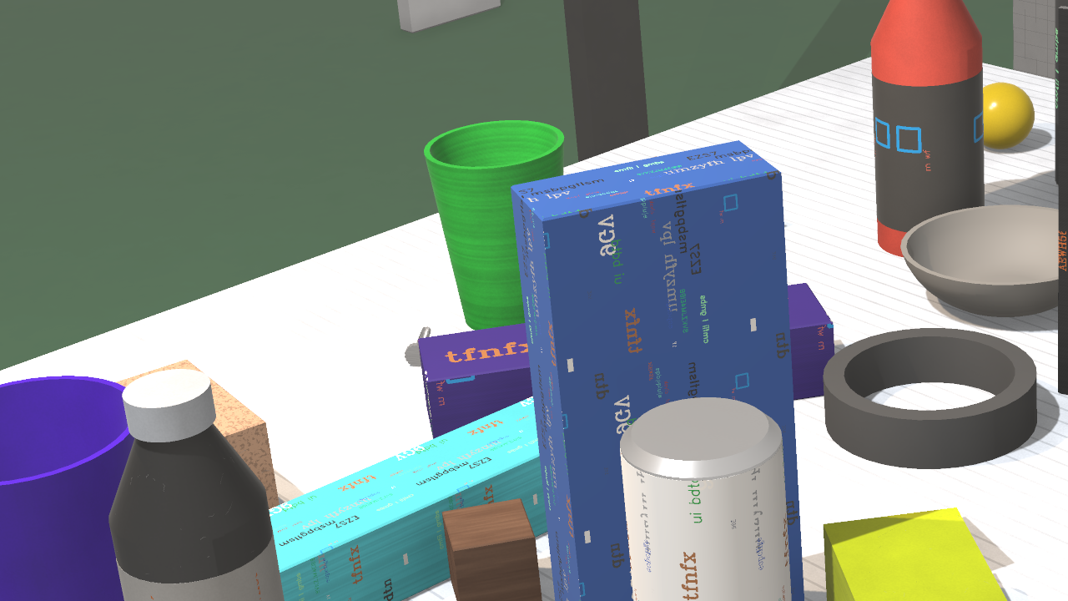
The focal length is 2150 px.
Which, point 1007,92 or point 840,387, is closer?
point 840,387

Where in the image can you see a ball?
(1006, 115)

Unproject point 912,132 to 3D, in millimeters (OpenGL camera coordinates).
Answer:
(197, 88, -1120)

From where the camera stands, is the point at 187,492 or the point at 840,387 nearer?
the point at 187,492

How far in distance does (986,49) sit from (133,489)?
113.84 inches

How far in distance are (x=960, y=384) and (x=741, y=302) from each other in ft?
0.907

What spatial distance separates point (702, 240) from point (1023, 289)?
1.095 feet

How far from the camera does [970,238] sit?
3.687ft

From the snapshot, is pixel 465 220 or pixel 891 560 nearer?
pixel 891 560

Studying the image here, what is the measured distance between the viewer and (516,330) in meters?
1.021

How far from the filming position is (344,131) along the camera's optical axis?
3387mm

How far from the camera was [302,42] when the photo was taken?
3.873 meters

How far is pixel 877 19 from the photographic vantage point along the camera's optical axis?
144.08 inches

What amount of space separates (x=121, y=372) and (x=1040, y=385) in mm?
464

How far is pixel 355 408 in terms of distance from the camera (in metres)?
1.048

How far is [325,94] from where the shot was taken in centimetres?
357.2

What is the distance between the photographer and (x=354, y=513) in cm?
87.2

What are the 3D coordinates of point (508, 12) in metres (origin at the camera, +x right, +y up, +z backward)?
(-0.046, 0.524, -3.918)

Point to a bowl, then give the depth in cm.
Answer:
(988, 258), 112.0 cm
